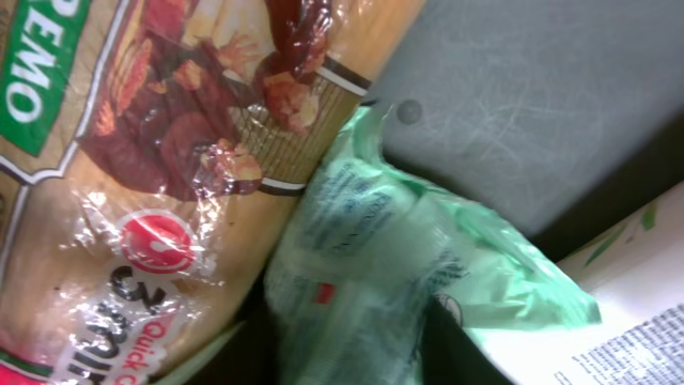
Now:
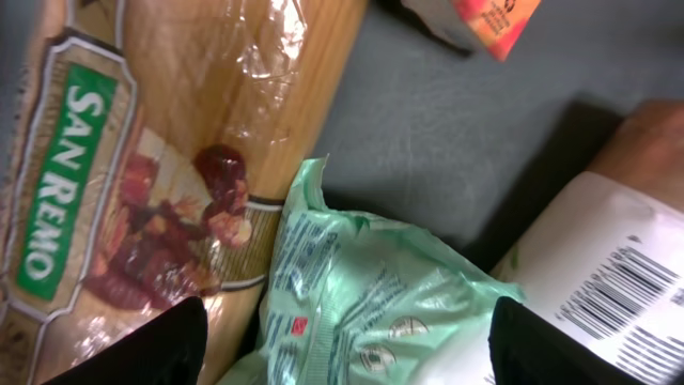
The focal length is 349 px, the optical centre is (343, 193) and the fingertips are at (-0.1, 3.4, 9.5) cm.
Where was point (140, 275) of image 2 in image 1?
[158, 143]
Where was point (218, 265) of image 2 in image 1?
[264, 150]
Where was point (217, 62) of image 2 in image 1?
out of view
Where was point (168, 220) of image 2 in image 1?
[206, 71]
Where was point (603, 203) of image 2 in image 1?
out of view
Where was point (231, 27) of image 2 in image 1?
out of view
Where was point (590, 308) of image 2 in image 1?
out of view
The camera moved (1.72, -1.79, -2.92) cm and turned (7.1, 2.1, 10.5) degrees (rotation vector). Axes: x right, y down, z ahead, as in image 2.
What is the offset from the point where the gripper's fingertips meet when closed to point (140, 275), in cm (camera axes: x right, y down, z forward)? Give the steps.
In image 1: (158, 143)
Lens distortion: small
Corrected for the turn = (158, 143) rotated by (-7.1, -2.1, -10.5) degrees = (140, 222)
Disparity in y = 222 - 275 = -53 px
Pixels from centre = 222 - 193 = 29 px
Depth = (focal length · move down - pixels from centre · move ahead) / disparity = (349 · (-1.79) - 29 · (-2.92)) / (-53) = (-624.71 - (-84.68)) / (-53) = -540.03 / (-53) = 10.2 cm
Right of the camera = (x - centre x) · depth / focal length = (140 - 343) · 10.2 / 349 = -5.9 cm
Down from the camera = (y - centre y) · depth / focal length = (275 - 193) · 10.2 / 349 = 2.4 cm
From the fingertips = (right, down, depth) - fingertips = (-5.9, 2.4, 10.2) - (-0.1, 3.4, 9.5) = (-5.8, -1.0, 0.7) cm
Is that point where the fingertips would close? no
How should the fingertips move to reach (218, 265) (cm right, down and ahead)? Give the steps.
In image 1: (264, 150)
Lens distortion: small
Corrected for the turn = (264, 150) rotated by (-7.1, -2.1, -10.5) degrees = (248, 209)
Disparity in y = 209 - 265 = -56 px
Pixels from centre = 209 - 193 = 16 px
Depth = (focal length · move down - pixels from centre · move ahead) / disparity = (349 · (-1.79) - 16 · (-2.92)) / (-56) = (-624.71 - (-46.72)) / (-56) = -577.99 / (-56) = 10.3 cm
Right of the camera = (x - centre x) · depth / focal length = (218 - 343) · 10.3 / 349 = -3.7 cm
Down from the camera = (y - centre y) · depth / focal length = (265 - 193) · 10.3 / 349 = 2.1 cm
From the fingertips = (right, down, depth) - fingertips = (-3.7, 2.1, 10.3) - (-0.1, 3.4, 9.5) = (-3.6, -1.3, 0.8) cm
Is that point where the fingertips would close? maybe
